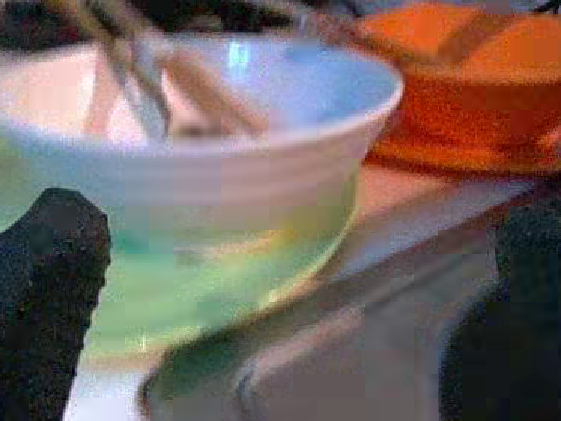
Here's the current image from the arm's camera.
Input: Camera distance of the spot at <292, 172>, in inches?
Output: About 7.4in
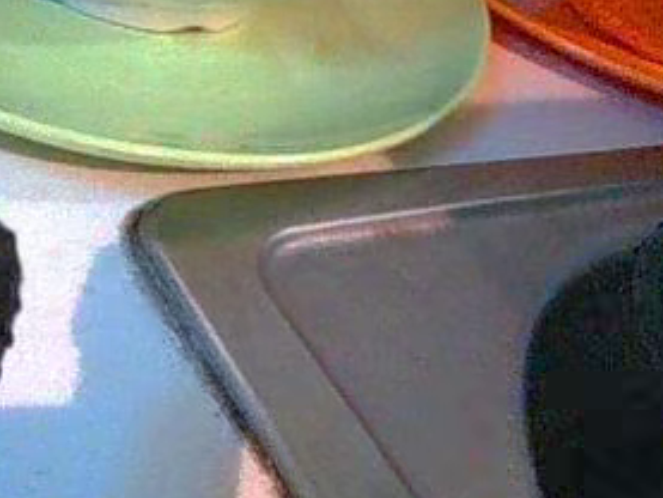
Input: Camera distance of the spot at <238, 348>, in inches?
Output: About 6.9in
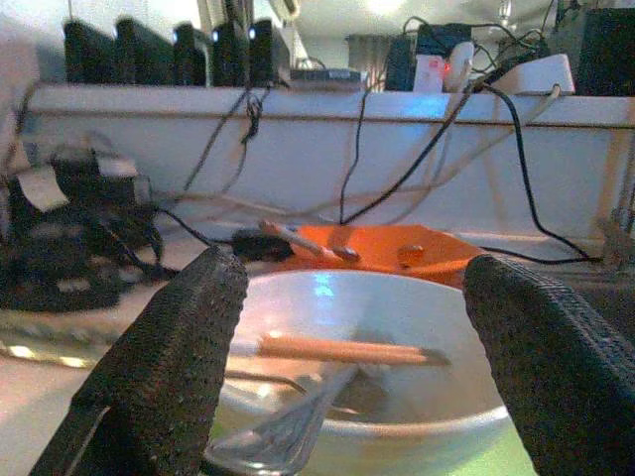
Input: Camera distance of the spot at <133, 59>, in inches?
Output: About 24.1in
